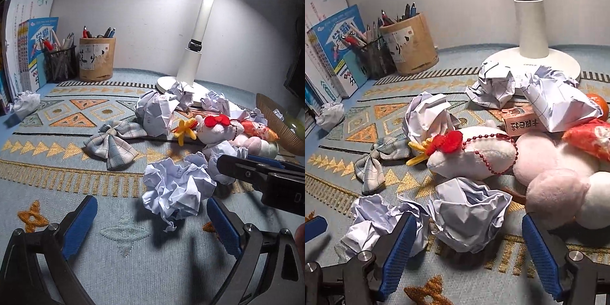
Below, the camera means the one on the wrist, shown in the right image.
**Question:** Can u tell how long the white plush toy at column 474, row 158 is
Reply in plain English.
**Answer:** Somewhere around 6.5 centimeters.

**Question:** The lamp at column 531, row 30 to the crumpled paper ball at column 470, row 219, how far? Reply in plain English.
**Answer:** 29.2 centimeters or so.

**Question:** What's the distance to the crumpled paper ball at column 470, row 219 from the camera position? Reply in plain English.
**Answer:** About 11.1 centimeters from the camera.

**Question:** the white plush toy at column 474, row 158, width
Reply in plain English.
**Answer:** About 3.1 centimeters.

